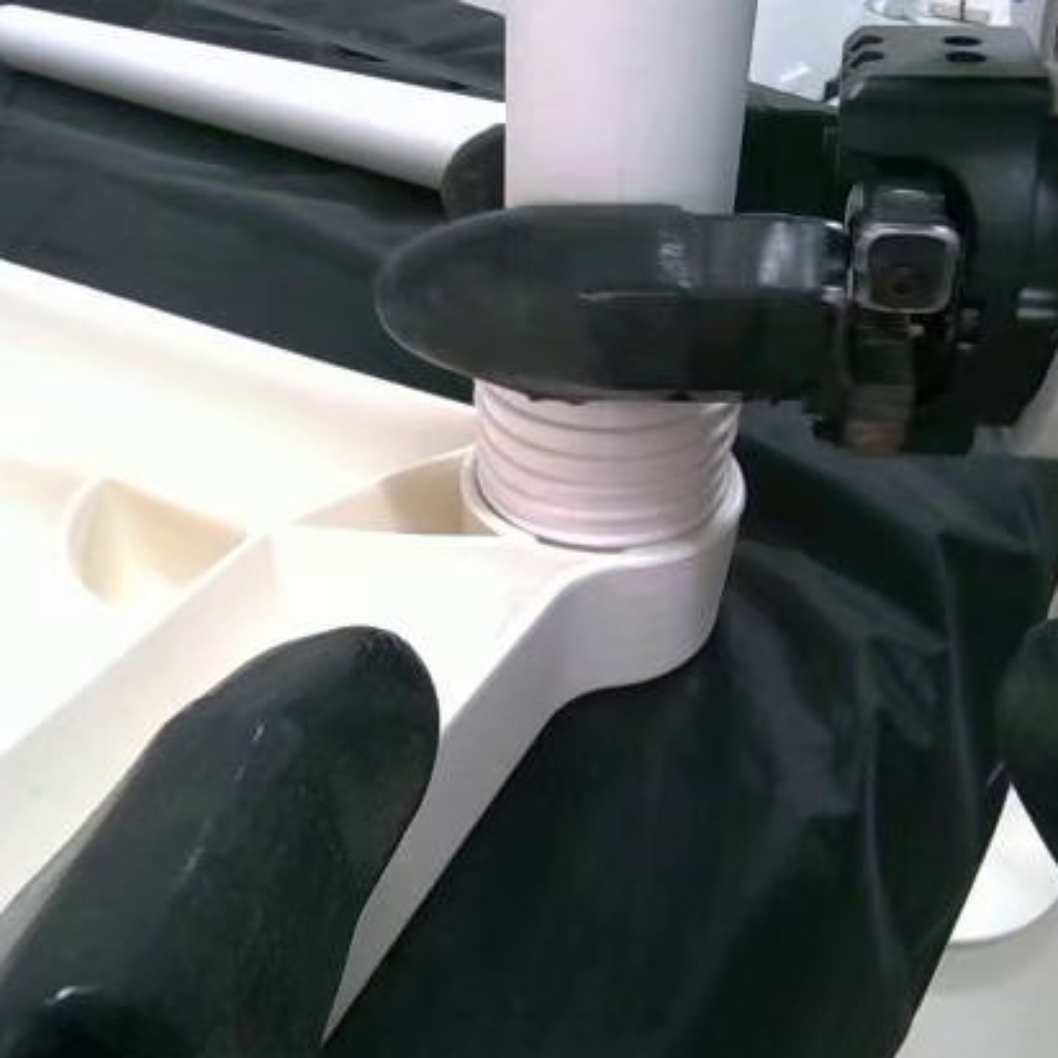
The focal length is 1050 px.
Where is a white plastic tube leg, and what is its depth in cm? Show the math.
Location: (396, 129)
Opposite edges: (233, 129), (248, 56)
Size in the image = √((248 - 233)² + (129 - 56)²) = 75 px
Actual size ≈ 2.7 cm
Depth = focal length × actual size / size in the image = 1050 × 2.7 / 75 = 37.8 cm
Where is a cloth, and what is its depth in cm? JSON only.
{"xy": [635, 1020], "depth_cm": 16.3}
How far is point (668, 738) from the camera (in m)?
0.21
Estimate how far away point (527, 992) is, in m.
0.16
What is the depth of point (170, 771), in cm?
6.8
